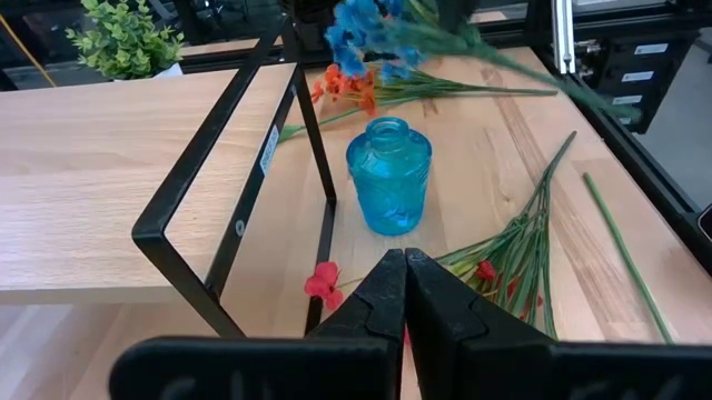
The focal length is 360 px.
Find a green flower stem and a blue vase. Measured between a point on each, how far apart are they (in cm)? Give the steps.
Green flower stem: at (586, 177), depth ≈ 35.8 cm
Blue vase: at (389, 153), depth ≈ 28.5 cm
Difference across the image ≈ 20.5 cm
Depth difference = 35.8 - 28.5 = 7.3 cm
Total distance = sqrt(difference across the image^2 + depth difference^2) = sqrt(20.5^2 + 7.3^2) = 21.8 cm
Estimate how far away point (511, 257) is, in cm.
29.4
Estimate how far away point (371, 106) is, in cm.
48.2
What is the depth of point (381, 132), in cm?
28.8
